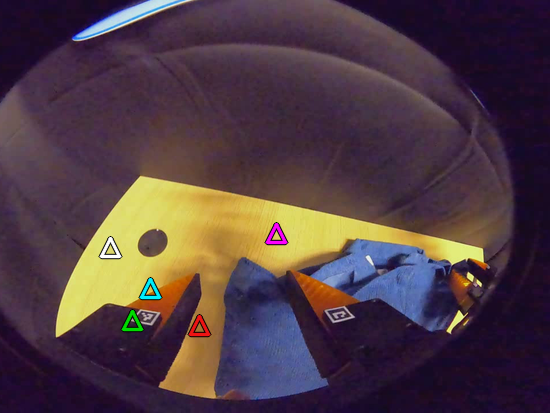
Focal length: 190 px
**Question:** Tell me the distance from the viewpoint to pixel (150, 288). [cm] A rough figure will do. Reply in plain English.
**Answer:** The depth at pixel (150, 288) is 21 centimeters.

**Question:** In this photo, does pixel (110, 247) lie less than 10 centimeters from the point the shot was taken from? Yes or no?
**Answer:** no

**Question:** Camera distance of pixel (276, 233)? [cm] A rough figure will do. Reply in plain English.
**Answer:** The camera sees pixel (276, 233) at a depth of 30 centimeters.

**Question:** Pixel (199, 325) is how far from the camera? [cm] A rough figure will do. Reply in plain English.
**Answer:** In this image, the depth of pixel (199, 325) is roughly 19 centimeters.

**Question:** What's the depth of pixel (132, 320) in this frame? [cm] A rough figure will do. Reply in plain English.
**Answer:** The range from the camera to pixel (132, 320) is 5 centimeters.

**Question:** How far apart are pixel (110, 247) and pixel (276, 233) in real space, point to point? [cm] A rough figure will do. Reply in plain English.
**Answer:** The direct distance between pixel (110, 247) and pixel (276, 233) works out to 31 centimeters.

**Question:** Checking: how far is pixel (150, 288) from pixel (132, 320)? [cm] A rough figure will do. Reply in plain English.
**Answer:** The actual distance between pixel (150, 288) and pixel (132, 320) is close to 22 centimeters.

